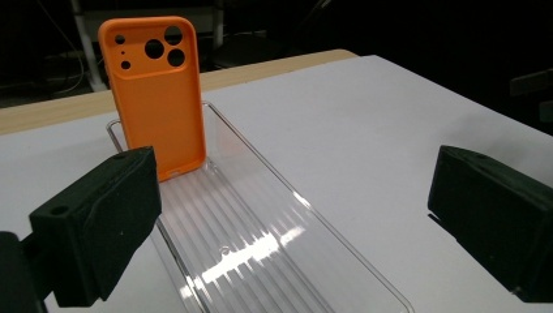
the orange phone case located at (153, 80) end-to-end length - 0.156 meters
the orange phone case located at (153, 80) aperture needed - 0.075 meters
